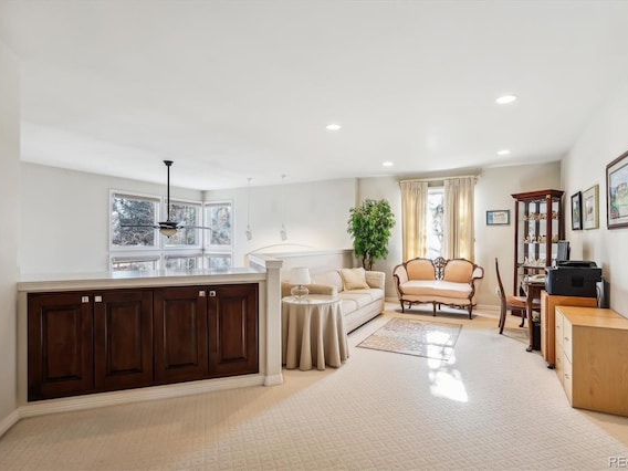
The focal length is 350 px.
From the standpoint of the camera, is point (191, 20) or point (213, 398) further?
point (213, 398)

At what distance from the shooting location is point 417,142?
4605mm

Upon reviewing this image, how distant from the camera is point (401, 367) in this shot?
3.50 m

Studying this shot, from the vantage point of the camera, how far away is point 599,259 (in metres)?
3.41

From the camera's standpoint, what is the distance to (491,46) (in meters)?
2.29

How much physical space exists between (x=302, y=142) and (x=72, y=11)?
9.57 ft

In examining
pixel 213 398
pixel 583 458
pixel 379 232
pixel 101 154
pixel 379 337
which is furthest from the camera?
pixel 379 232

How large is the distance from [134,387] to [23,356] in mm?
785

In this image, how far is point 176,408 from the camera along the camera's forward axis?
2.71m

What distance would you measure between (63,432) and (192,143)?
11.7 ft

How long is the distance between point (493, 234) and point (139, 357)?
5.77m

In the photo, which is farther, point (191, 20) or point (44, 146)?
point (44, 146)

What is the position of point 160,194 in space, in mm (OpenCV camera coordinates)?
(-3516, -955, 8111)

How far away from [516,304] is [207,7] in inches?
183

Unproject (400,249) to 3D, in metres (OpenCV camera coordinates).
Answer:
(1.76, 0.28, 6.93)

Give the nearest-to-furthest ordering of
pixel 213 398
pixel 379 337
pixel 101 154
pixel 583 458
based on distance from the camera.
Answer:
pixel 583 458 → pixel 213 398 → pixel 379 337 → pixel 101 154

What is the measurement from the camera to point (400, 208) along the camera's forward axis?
6.90 metres

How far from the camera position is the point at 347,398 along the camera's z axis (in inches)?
111

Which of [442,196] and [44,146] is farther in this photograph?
[442,196]

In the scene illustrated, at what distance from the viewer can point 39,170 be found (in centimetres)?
604

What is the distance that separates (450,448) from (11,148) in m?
3.58

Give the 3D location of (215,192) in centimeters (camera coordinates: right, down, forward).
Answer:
(-263, -114, 937)

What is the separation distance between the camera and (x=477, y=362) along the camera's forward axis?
142 inches
